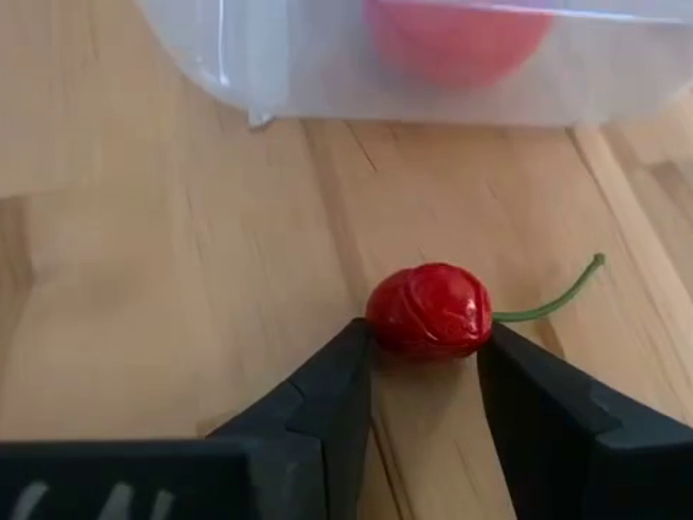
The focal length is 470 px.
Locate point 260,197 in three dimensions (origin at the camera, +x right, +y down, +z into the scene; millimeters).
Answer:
(-22, -16, 123)

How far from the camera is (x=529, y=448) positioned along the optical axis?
0.246 ft

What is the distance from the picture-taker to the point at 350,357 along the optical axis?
0.086 m

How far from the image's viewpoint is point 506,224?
12.7 cm

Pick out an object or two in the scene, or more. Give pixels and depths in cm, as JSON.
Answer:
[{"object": "red cherry", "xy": [429, 306], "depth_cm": 9.1}, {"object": "green stem", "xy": [553, 305], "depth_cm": 11.7}]

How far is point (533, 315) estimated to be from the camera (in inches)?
4.56

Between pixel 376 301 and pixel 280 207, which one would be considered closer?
pixel 376 301

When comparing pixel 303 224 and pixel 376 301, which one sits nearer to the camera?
pixel 376 301

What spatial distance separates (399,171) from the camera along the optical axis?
0.428 ft

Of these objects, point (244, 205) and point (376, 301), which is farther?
point (244, 205)

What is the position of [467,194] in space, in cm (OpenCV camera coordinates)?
(3.4, -1.8, 13.0)

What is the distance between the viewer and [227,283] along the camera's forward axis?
0.113 meters

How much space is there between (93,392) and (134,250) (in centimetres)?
3.3

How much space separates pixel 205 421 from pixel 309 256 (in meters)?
0.044

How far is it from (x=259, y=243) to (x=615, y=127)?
118mm

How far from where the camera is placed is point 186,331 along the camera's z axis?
108 mm

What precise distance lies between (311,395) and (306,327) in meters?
0.040

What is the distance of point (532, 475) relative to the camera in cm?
7.4
